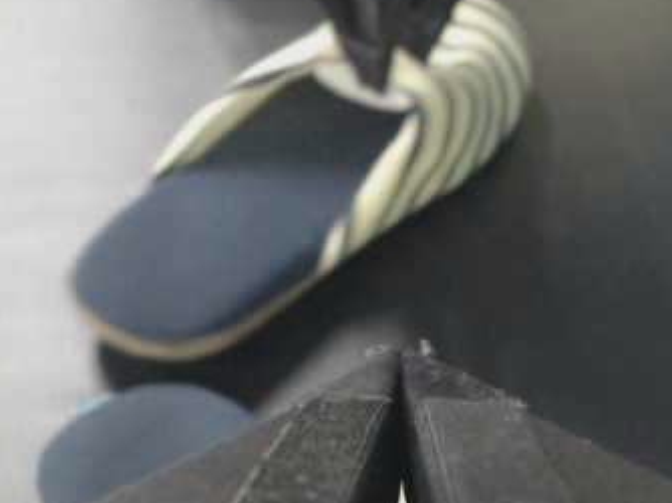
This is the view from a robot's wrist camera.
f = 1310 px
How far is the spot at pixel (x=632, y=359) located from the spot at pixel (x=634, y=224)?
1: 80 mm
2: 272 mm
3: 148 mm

1: 80 mm

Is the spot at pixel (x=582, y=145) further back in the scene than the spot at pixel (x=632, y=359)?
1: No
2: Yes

2: Yes

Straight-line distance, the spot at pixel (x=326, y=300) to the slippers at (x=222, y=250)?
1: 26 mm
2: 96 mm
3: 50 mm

3: 50 mm

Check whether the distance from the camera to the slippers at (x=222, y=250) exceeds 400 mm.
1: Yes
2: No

1: Yes

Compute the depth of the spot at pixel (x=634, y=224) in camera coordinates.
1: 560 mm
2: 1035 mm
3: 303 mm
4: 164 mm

1: 560 mm

